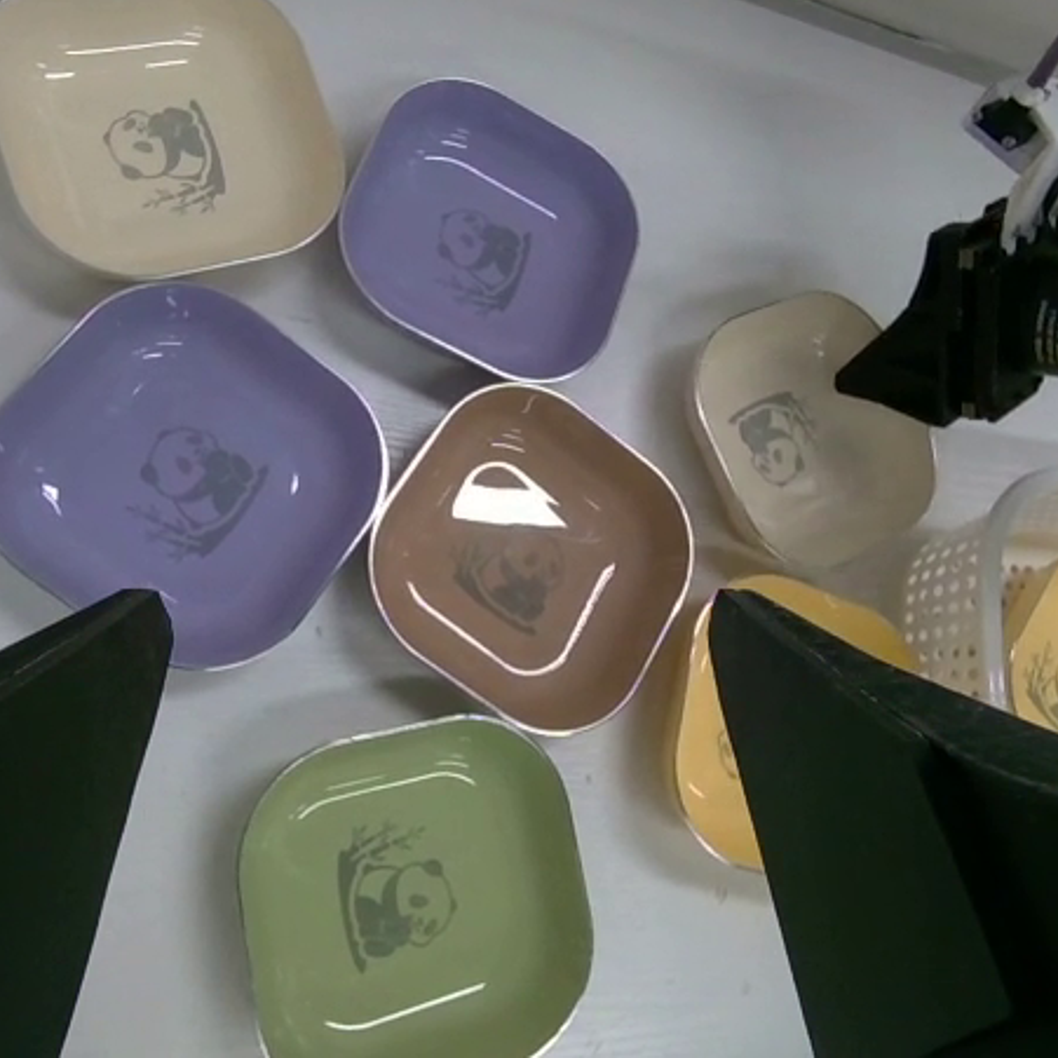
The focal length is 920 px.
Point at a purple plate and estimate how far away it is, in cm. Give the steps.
Position in the image: (186, 458)
Edges: (38, 368), (327, 578)
Size in pixels = √((327 − 38)² + (578 − 368)²) = 357 px
Actual size ≈ 14.2 cm
Distance = focal length × actual size / size in pixels = 920 × 14.2 / 357 = 36.6 cm
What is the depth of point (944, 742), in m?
0.083
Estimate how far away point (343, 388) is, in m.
0.403
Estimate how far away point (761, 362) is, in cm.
52.7
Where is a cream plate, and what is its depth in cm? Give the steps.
Position in the image: (170, 144)
Edges: (0, 149), (315, 86)
Size in pixels = √((315 − 0)² + (149 − 86)²) = 321 px
Actual size ≈ 14.2 cm
Distance = focal length × actual size / size in pixels = 920 × 14.2 / 321 = 40.7 cm
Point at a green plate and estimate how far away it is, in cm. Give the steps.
Position in the image: (414, 904)
Edges: (244, 922), (581, 874)
Size in pixels = √((581 − 244)² + (922 − 874)²) = 340 px
Actual size ≈ 14.3 cm
Distance = focal length × actual size / size in pixels = 920 × 14.3 / 340 = 38.7 cm
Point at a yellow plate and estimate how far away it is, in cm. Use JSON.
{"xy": [707, 775], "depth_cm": 46.1}
